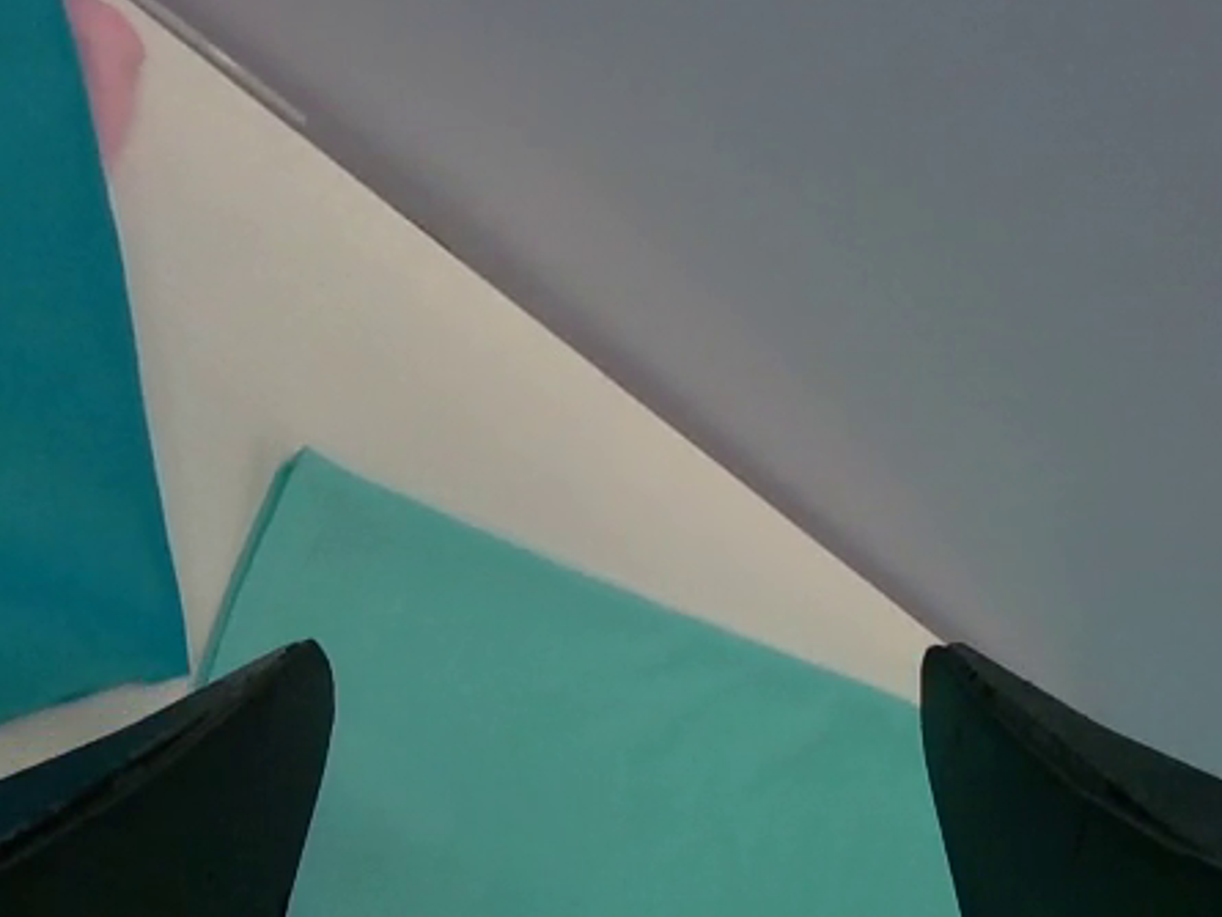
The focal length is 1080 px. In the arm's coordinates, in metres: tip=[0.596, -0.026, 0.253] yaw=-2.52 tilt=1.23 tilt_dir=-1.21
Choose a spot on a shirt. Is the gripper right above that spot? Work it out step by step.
Shirt: at (589, 857)
Where the gripper would land: (213, 743)
Gap right in the image ≈ 0.136 m
Gap up in the image ≈ -0.033 m
Image right, in the arm's axes = (cos(yaw), sin(yaw)) = (cos(-2.52), sin(-2.52)) = (-0.813, -0.582)
Image up, in the arm's axes = (-sin(yaw), cos(yaw)) = (0.582, -0.813)
Move = gap right × image right + gap up × image up = 0.136 × (-0.813, -0.582) + (-0.033) × (0.582, -0.813) = (-0.130, -0.052) m
Goal = tip + move = (0.596, -0.026) + (-0.130, -0.052) = (0.466, -0.078) m
Distance to move = √((-0.130)² + (-0.052)²) = 0.140 m
Lined up (within 0.02 m)? 0.140 ≥ 0.02, so no
